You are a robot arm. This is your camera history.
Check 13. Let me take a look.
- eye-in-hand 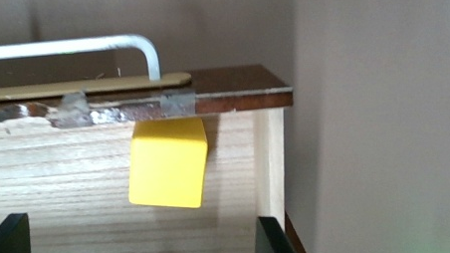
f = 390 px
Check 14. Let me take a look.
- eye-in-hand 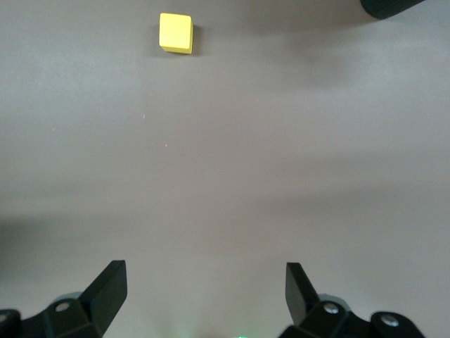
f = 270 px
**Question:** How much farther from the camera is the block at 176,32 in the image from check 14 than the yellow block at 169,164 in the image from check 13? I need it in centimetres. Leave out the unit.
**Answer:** 17.6

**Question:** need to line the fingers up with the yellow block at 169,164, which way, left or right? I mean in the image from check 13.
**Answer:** right

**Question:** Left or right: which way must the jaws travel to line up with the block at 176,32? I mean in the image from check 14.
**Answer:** left

